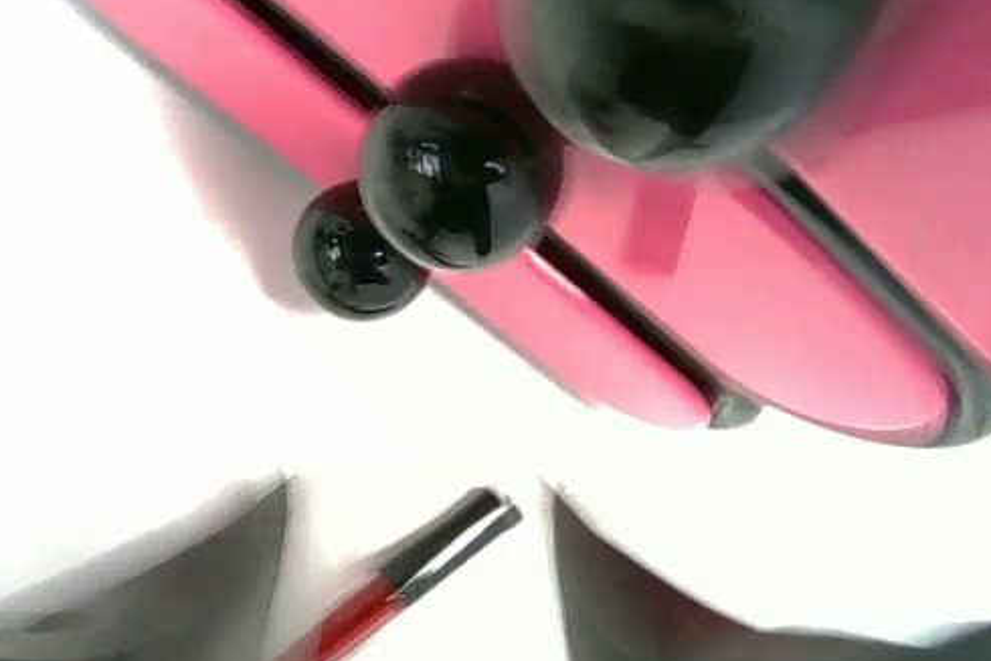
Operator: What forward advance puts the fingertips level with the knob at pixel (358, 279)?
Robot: Around 1.6 inches to go.
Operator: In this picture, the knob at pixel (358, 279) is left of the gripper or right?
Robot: That's left.
